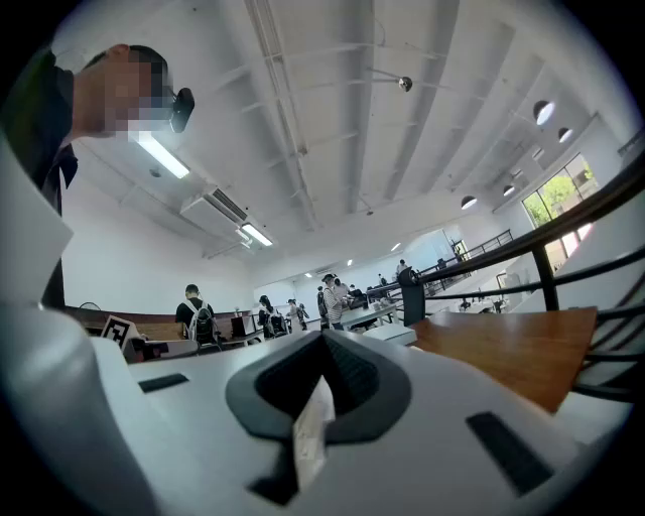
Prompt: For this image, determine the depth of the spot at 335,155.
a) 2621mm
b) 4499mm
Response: a

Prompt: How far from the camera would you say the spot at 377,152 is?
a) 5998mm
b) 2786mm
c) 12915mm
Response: b

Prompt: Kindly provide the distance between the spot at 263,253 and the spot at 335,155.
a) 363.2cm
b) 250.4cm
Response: a

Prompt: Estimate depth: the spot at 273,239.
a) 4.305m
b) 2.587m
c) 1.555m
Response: a

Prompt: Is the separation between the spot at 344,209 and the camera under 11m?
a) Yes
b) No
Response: a

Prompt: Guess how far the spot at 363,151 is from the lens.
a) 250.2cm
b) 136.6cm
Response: a

